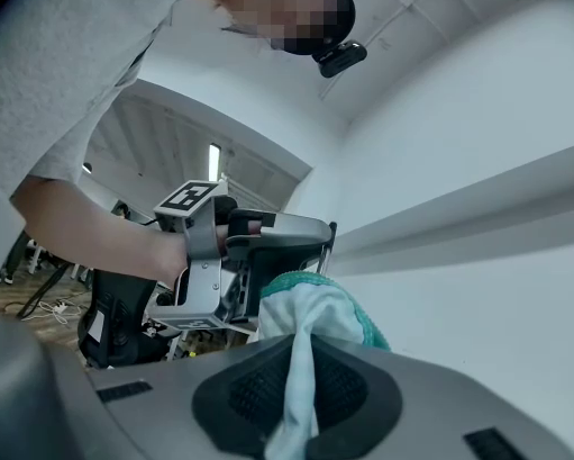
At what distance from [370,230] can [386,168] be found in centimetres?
29.7

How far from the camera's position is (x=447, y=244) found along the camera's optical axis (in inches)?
16.95

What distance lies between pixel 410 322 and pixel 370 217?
1.426 ft

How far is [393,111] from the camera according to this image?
0.832 meters

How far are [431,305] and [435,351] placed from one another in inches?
5.66

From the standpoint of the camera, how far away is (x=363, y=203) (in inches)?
29.35

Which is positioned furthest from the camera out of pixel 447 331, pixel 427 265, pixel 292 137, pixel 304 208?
pixel 292 137

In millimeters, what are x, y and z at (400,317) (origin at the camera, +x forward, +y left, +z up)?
(464, -392, -298)

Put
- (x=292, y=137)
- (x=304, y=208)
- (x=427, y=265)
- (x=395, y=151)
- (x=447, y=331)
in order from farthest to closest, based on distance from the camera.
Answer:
(x=292, y=137) > (x=304, y=208) > (x=395, y=151) > (x=427, y=265) > (x=447, y=331)

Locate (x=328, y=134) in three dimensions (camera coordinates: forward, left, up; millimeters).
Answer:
(1669, -423, 1024)

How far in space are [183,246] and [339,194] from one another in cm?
99.2

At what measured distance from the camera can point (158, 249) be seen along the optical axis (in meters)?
0.154

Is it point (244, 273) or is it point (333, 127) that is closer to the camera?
point (244, 273)

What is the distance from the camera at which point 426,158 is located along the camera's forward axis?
0.485 m

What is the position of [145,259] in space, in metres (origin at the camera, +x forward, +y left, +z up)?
(0.150, 0.149, -0.027)

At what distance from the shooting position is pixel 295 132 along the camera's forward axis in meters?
1.462

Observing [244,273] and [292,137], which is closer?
[244,273]

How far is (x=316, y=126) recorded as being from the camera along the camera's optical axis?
161.6 centimetres

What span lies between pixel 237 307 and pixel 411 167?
72.2cm

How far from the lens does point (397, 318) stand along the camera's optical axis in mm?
473

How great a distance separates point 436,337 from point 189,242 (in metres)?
0.623

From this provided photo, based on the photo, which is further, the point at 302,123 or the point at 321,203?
the point at 302,123

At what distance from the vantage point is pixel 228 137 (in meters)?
1.376
